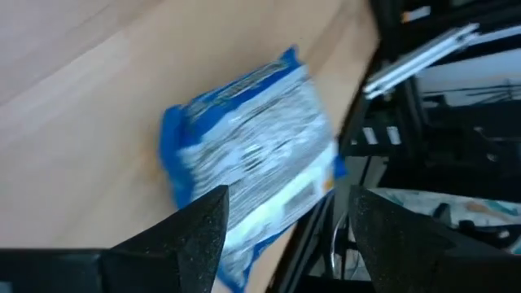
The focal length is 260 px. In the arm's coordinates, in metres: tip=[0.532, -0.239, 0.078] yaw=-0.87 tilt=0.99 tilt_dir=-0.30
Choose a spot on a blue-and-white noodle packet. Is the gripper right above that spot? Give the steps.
Blue-and-white noodle packet: at (248, 155)
Where the gripper would land: (239, 193)
Error right in the image ≈ 0.005 m
Error up in the image ≈ 0.018 m
Image right, in the arm's axes = (cos(yaw), sin(yaw)) = (cos(-0.87), sin(-0.87)) = (0.645, -0.764)
Image up, in the arm's axes = (-sin(yaw), cos(yaw)) = (0.764, 0.645)
Move = error right × image right + error up × image up = 0.005 × (0.645, -0.764) + 0.018 × (0.764, 0.645) = (0.017, 0.008) m
Goal = tip + move = (0.532, -0.239) + (0.017, 0.008) = (0.549, -0.231) m
Distance to move = √(0.017² + 0.008²) = 0.019 m
Lined up (within 0.02 m)? 0.019 < 0.02, so yes
